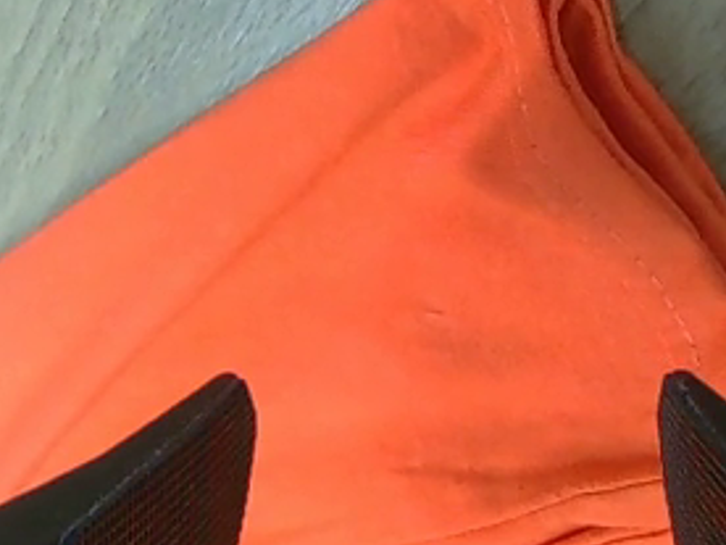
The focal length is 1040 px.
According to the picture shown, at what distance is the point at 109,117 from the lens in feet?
0.71

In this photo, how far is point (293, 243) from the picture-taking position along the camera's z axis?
0.21 metres

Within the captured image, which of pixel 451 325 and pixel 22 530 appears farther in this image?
pixel 451 325

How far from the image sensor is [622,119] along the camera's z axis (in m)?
0.16

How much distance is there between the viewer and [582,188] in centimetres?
17.2

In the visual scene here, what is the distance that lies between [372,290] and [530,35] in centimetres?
6.4

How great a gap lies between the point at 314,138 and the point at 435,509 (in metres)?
0.08

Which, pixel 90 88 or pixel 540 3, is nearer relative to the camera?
pixel 540 3

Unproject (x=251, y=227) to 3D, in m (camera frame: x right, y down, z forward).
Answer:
(-0.022, -0.009, 0.209)

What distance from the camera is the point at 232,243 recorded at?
0.21 m

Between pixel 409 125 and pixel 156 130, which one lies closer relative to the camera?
pixel 409 125

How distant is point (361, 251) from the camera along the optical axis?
0.20 metres

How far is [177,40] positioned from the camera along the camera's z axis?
201 millimetres

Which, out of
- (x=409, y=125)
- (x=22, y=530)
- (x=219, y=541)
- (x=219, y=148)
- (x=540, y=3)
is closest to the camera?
(x=22, y=530)

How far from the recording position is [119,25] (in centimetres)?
20.5

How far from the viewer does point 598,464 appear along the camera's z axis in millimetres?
193

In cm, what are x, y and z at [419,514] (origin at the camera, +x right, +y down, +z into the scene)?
(1.3, 5.2, 22.4)

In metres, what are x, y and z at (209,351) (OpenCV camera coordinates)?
(-0.033, 0.017, 0.233)

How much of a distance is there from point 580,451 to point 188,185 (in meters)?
0.09

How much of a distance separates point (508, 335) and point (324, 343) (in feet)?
0.14

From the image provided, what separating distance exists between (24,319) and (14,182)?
0.04 meters

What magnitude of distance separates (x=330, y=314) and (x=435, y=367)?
0.079 feet

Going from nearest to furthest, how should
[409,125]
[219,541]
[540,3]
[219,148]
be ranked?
1. [219,541]
2. [540,3]
3. [409,125]
4. [219,148]
